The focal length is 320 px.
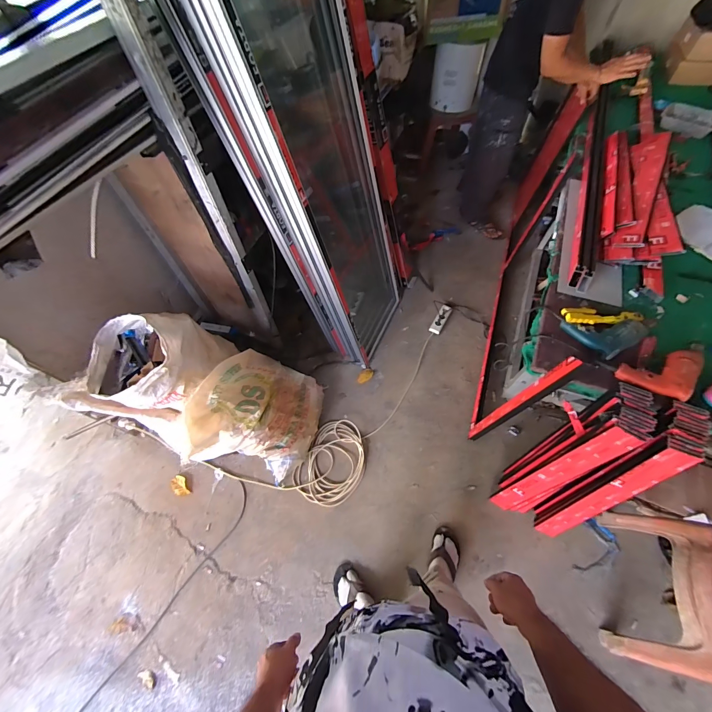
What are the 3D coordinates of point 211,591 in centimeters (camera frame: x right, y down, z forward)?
(-55.8, 91.2, 124.1)

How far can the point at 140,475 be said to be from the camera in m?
1.448

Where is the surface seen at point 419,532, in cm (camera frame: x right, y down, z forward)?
(26.6, 73.2, 133.3)

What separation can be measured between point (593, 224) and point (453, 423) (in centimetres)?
97.1

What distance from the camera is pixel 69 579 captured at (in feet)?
4.071

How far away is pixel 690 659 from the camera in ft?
2.836

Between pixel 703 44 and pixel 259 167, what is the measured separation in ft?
7.968

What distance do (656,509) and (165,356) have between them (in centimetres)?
198.1

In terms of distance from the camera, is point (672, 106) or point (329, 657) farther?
point (672, 106)

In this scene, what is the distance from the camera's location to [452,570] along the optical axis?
4.012ft

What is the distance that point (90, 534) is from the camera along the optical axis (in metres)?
1.311

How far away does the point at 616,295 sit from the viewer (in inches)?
42.11

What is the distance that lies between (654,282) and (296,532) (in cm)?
160.1

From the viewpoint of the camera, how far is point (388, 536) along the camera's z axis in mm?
1318

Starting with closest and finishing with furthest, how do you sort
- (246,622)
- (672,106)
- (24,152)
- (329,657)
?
1. (329,657)
2. (24,152)
3. (246,622)
4. (672,106)

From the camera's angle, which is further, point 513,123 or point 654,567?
point 513,123

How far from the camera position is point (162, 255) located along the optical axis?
55.87 inches

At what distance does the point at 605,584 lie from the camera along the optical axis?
126.8 cm

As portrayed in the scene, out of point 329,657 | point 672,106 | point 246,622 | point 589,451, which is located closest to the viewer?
point 329,657

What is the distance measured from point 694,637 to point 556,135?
7.594 ft

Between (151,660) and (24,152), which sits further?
(151,660)

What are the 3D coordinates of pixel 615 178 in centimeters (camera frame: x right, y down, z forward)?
(103.7, -70.9, 128.3)

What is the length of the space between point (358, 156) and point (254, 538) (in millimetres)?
1617
